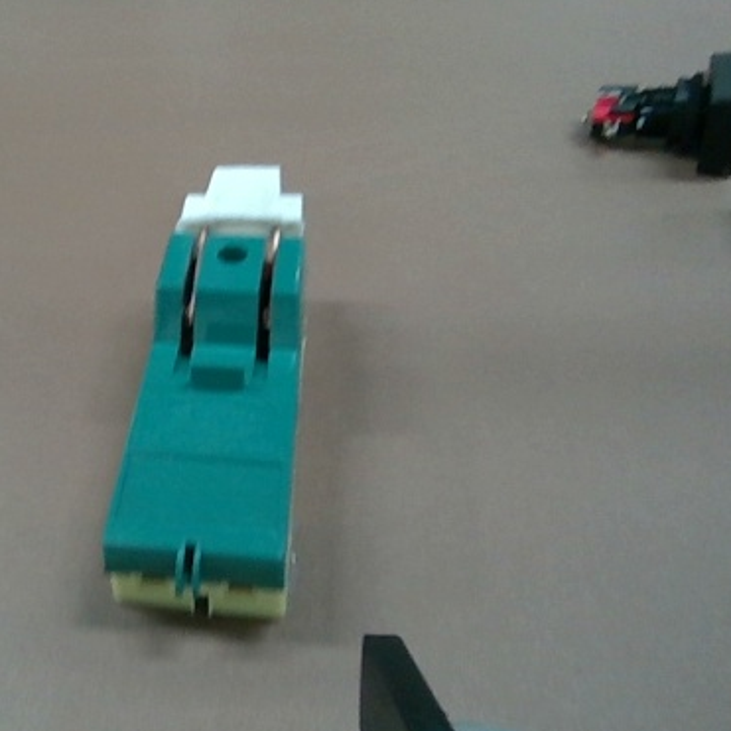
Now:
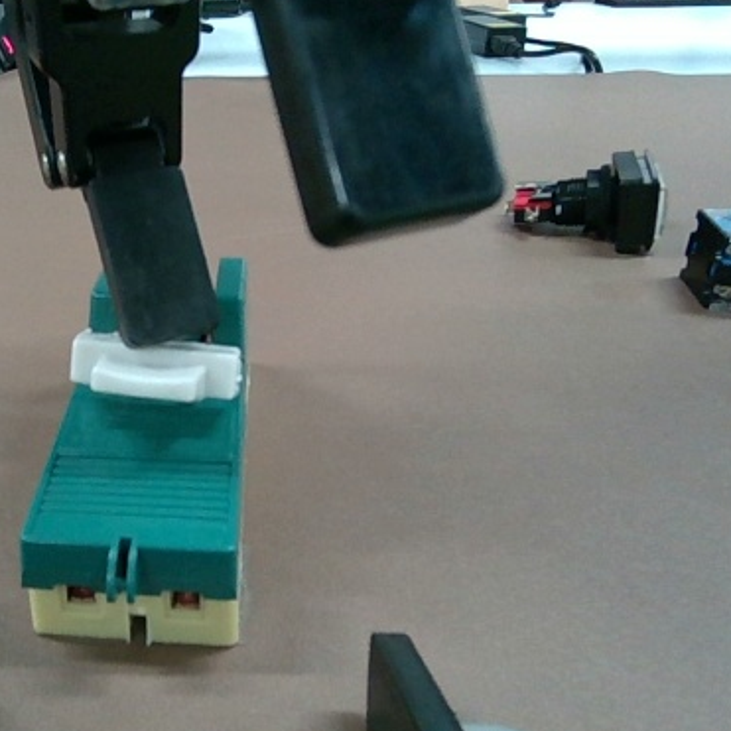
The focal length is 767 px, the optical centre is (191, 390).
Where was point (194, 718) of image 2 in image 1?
[247, 681]
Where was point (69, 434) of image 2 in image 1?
[142, 430]
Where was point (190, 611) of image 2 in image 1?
[244, 595]
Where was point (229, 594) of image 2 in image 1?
[277, 584]
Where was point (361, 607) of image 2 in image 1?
[395, 583]
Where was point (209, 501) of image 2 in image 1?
[263, 502]
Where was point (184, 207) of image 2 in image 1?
moved
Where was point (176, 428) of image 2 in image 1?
[235, 427]
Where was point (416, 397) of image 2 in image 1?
[465, 356]
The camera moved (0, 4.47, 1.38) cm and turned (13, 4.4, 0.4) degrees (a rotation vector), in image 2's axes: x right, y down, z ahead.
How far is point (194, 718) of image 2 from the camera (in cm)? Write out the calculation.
Match in image 1: (247, 681)
Lens distortion: small
With the camera's turn undone = (247, 681) rotated by (-13, -4.4, -0.4) degrees = (194, 902)
Parallax in y = 902 − 718 = 184 px
Pixels from centre = 902 − 390 = 512 px
Depth = (focal length × move down − pixels from centre × move ahead) / parallax = (767 × 4.47 − 512 × 1.38) / 184 = (3428.49 − 706.56) / 184 = 2721.93 / 184 = 14.8 cm
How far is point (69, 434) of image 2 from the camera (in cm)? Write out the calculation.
Match in image 1: (142, 430)
Lens distortion: small
With the camera's turn undone = (142, 430) rotated by (-13, -4.4, -0.4) degrees = (80, 611)
Parallax in y = 611 − 434 = 177 px
Pixels from centre = 611 − 390 = 221 px
Depth = (focal length × move down − pixels from centre × move ahead) / parallax = (767 × 4.47 − 221 × 1.38) / 177 = (3428.49 − 304.98) / 177 = 3123.51 / 177 = 17.6 cm
